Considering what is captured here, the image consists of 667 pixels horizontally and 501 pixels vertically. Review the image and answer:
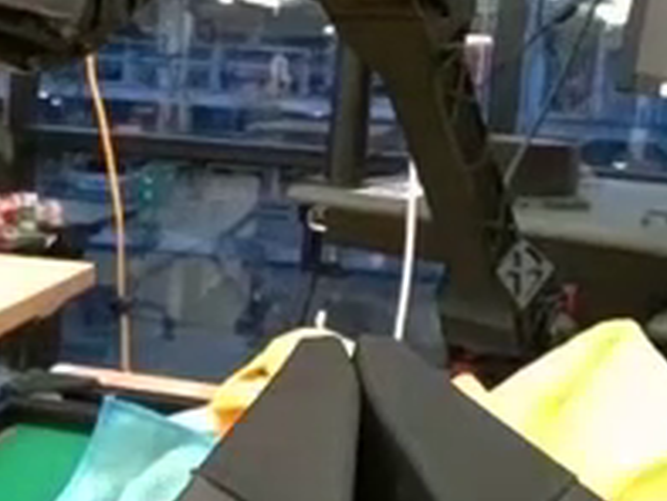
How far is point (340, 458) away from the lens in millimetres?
80

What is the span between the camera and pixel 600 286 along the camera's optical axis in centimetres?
108.6

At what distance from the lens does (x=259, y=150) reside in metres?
3.371

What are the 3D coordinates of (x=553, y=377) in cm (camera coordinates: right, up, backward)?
(7.8, -4.5, -40.9)

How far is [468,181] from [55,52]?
313mm

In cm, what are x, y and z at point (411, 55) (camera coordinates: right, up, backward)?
(4.2, 10.9, -61.9)

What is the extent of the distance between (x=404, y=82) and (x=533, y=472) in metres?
0.572

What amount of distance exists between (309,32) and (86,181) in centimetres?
84.9

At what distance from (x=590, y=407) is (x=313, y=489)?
339mm

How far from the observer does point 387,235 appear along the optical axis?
122.7cm

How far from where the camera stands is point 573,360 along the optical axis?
40.9cm

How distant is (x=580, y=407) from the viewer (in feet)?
1.301

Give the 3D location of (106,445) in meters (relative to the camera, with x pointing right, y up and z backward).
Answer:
(-0.127, -0.108, -0.605)

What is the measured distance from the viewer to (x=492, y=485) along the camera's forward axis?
0.247 feet

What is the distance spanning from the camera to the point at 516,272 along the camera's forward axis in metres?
0.717

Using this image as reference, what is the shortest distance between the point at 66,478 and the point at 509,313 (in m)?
0.309

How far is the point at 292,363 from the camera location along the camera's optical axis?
0.325ft
